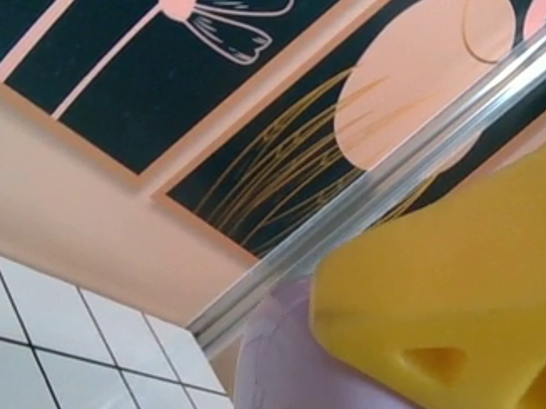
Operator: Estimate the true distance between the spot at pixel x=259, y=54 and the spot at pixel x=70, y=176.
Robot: ~0.193 meters
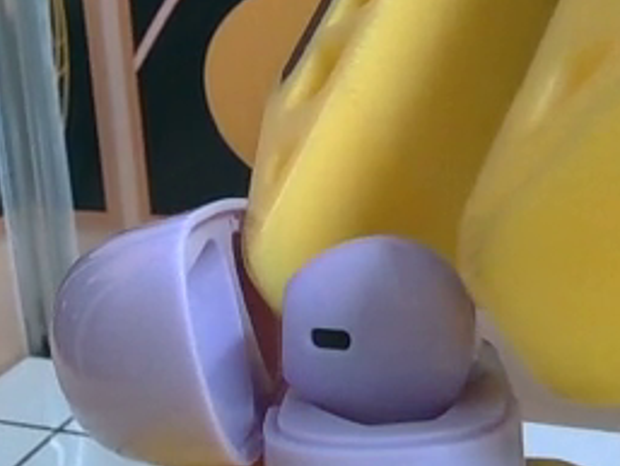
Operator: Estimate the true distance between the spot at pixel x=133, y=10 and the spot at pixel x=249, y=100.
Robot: ~0.122 meters
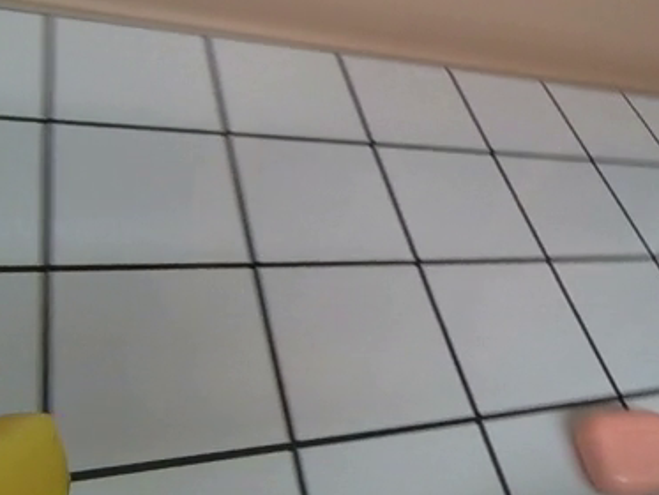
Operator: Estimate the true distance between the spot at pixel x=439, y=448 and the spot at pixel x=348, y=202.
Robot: ~0.158 meters
